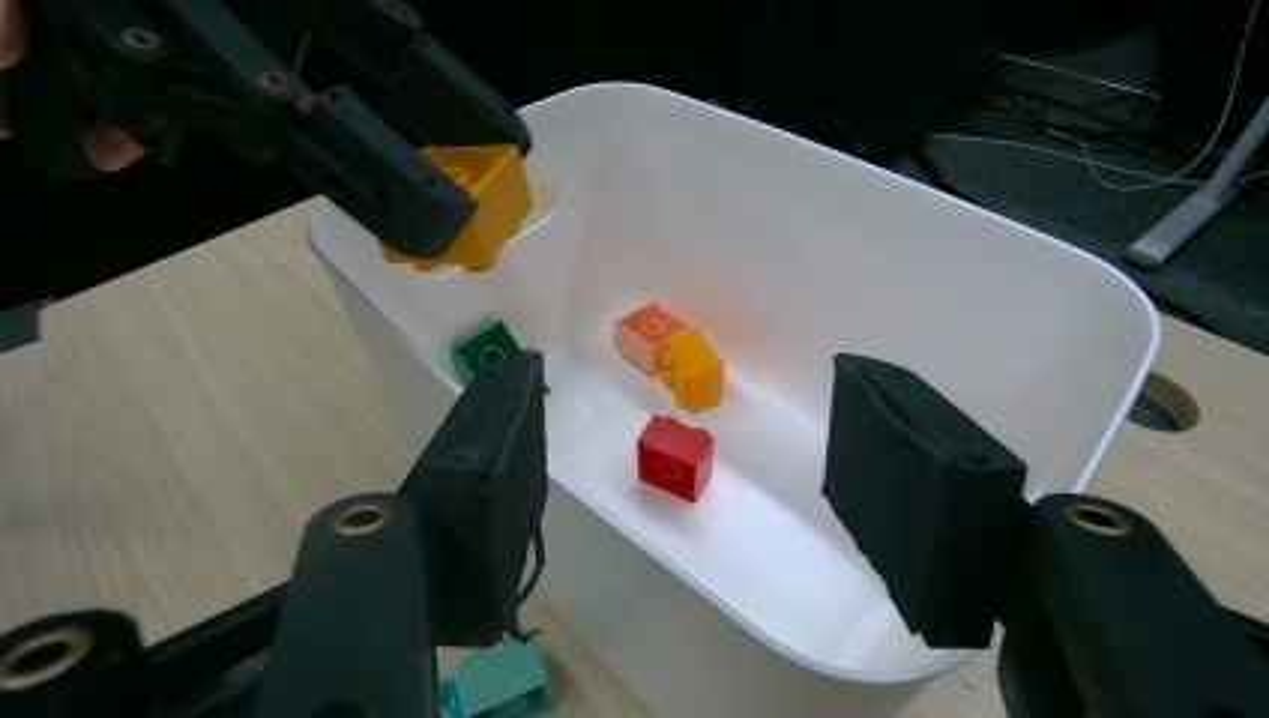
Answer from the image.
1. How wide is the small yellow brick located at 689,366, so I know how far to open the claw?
3.5 cm
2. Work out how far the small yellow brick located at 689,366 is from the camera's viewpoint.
33.8 cm
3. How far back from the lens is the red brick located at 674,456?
29.8 cm
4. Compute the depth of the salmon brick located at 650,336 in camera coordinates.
36.3 cm
